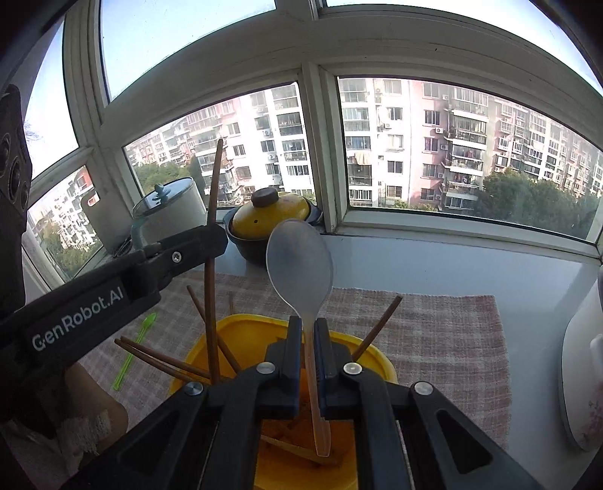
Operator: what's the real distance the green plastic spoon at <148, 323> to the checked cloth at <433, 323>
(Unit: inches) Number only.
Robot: 18.9
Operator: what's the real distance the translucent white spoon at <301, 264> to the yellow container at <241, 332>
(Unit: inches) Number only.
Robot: 3.7
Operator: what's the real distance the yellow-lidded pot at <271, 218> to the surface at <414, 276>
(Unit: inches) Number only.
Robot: 10.1
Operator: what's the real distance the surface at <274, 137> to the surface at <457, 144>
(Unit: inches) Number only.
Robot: 14.5
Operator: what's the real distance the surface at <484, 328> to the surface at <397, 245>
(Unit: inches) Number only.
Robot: 9.0
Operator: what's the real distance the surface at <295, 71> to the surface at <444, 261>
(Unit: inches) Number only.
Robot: 16.9
